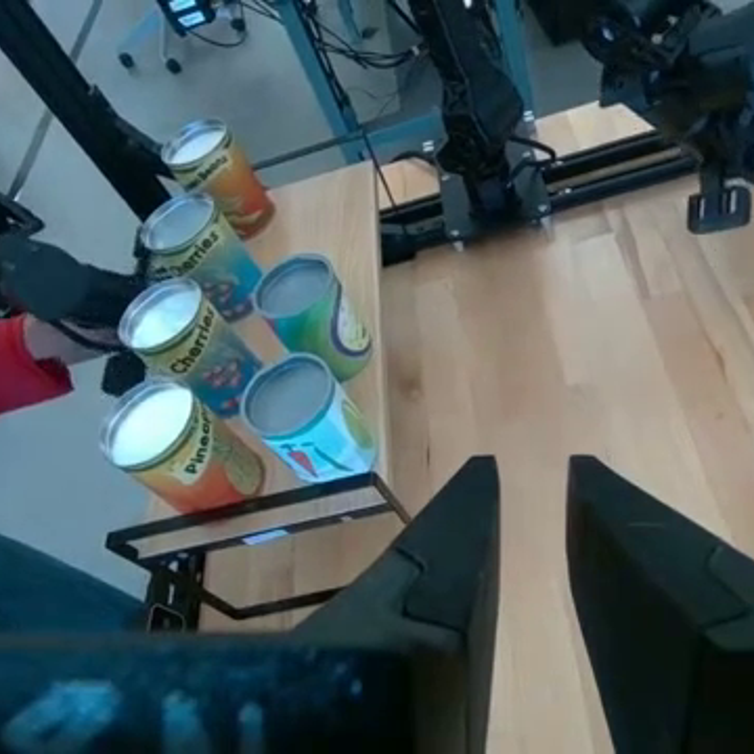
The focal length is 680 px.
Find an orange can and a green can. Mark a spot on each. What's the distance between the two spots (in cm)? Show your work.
Orange can: pixel (204, 158), depth ≈ 61.8 cm
Green can: pixel (302, 304), depth ≈ 49.1 cm
Gap across the image ≈ 19.1 cm
Depth gap = 61.8 − 49.1 = 12.7 cm
Straight-line distance = √(gap across the image² + depth gap²) = √(19.1² + 12.7²) = 22.9 cm
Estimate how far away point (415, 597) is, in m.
0.061
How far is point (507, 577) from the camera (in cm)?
56.8
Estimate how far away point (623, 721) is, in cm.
7.8
